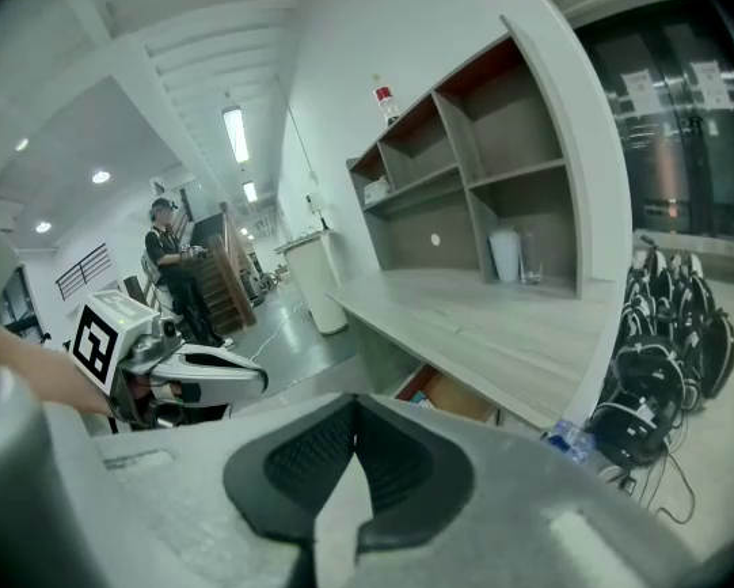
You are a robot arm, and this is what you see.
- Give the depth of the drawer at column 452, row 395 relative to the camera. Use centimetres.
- ~40.3 cm
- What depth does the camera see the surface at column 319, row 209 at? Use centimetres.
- ~171.8 cm
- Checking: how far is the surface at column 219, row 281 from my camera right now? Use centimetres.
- ~251.8 cm
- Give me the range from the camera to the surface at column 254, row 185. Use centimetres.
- ~355.4 cm
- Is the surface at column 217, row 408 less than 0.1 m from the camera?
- no
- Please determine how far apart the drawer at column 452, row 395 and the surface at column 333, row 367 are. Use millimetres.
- ~894 mm
